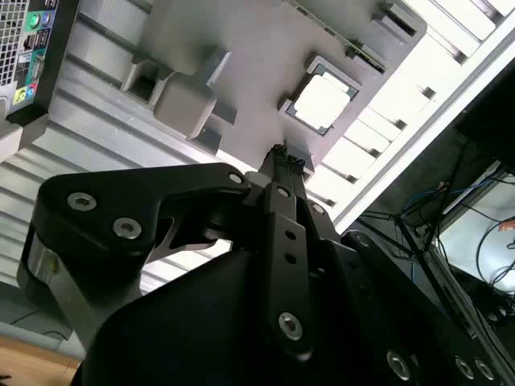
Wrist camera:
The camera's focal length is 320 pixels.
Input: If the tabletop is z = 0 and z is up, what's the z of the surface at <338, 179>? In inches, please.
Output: Around 0.0 inches.
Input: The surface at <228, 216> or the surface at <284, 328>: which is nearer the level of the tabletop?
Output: The surface at <228, 216>.
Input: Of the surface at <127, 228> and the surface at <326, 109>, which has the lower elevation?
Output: The surface at <326, 109>.
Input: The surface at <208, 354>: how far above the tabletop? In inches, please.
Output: Around 11.3 inches.
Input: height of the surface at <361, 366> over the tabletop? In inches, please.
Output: Around 11.2 inches.
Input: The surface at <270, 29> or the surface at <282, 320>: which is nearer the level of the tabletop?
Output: The surface at <270, 29>.
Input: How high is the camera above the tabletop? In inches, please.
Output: Around 12.5 inches.
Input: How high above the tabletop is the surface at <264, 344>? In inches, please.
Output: Around 11.2 inches.
